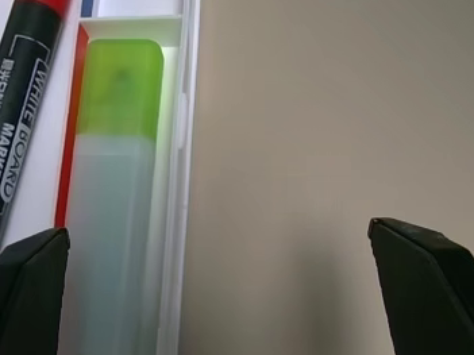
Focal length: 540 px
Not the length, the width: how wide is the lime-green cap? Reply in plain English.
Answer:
The true width of the lime-green cap is 26 millimetres.
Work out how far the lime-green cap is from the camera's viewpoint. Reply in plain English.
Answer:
The depth of the lime-green cap is 173 millimetres.
